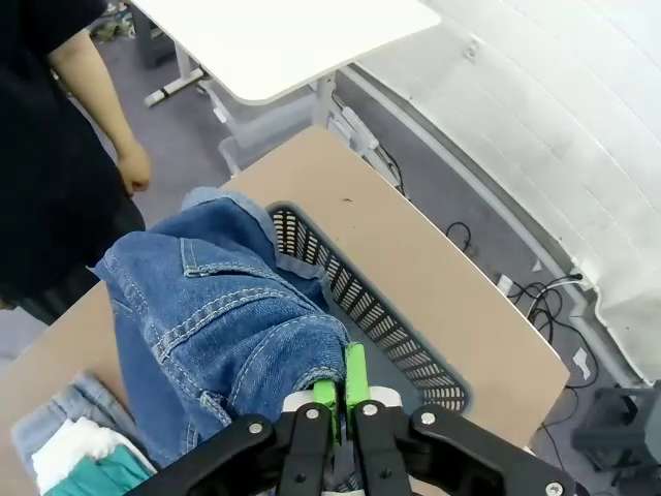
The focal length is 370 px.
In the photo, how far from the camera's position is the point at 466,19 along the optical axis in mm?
1206

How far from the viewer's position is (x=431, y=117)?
68.04 inches

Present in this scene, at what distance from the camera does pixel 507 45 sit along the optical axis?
3.779 feet

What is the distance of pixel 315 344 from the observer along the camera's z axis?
0.14m

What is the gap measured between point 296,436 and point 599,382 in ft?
6.41

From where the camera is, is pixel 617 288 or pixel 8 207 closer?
pixel 8 207

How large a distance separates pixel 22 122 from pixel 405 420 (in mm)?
507

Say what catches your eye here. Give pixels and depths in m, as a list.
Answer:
- denim [212,315]: 0.182 m
- basket [356,300]: 0.425 m

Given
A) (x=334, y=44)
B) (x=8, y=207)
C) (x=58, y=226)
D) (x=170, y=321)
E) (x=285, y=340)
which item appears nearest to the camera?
(x=285, y=340)

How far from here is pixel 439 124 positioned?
1.71m

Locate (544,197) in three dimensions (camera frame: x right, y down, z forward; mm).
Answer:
(956, -228, 1455)

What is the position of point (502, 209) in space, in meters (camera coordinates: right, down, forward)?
(0.818, -0.189, 1.626)

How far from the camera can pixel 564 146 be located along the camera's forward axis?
122.3 cm

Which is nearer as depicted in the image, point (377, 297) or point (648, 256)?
point (377, 297)

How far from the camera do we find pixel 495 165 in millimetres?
1584

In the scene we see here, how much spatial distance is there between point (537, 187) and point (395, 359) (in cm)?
137.5

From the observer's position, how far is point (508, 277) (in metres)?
1.52

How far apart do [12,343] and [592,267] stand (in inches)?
103.99
